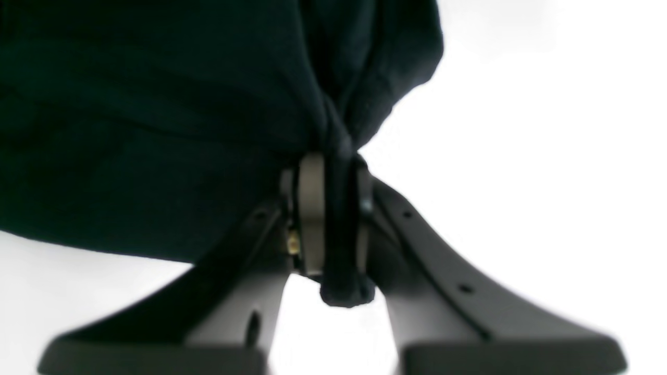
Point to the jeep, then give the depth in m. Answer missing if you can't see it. missing
Given the spot at pixel 418,269 and the glossy white tabletop @ 521,130, return the one farther from the camera. Answer missing if you can't see it. the glossy white tabletop @ 521,130
Measure how far the spot at pixel 473,123 and the large plain black cloth t-shirt @ 156,104 are from each other. Answer missing if you can't see it. roughly 0.146 m
